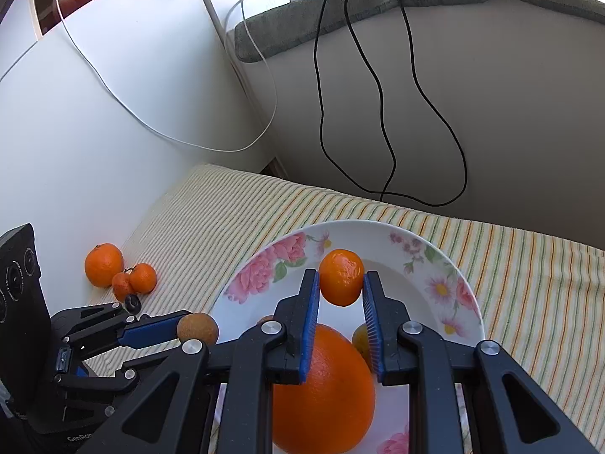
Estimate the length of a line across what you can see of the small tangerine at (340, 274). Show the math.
Physical size ≈ 2.8 cm
Endpoints: (336, 305), (344, 249)
Size in the image = √((344 − 336)² + (305 − 249)²) = 57 px
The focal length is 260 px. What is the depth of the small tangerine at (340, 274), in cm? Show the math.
Distance = focal length × physical size ÷ size in the image = 260 × 2.8 ÷ 57 = 12.8 cm
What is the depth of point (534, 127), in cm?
23.2
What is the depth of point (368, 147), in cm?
38.6
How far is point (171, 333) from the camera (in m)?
0.127
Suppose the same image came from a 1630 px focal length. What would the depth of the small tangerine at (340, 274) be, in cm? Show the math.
Distance = focal length × physical size ÷ size in the image = 1630 × 2.8 ÷ 57 = 80.1 cm
